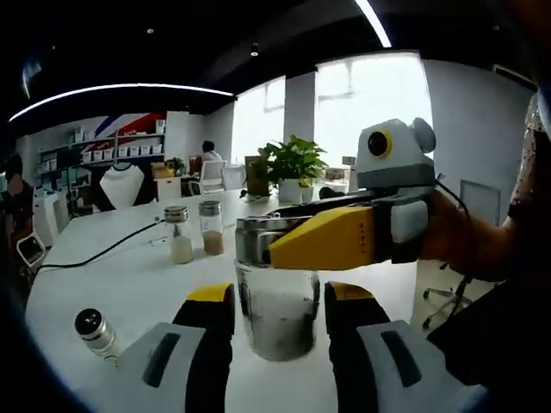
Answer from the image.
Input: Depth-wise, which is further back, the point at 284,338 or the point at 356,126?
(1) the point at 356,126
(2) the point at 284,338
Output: (1) the point at 356,126
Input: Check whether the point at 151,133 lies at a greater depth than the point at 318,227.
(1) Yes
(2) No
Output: (1) Yes
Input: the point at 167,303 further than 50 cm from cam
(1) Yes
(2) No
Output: (2) No
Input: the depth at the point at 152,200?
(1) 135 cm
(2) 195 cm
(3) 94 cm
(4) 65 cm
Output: (3) 94 cm
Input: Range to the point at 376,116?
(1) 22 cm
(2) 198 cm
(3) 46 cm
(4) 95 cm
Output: (2) 198 cm
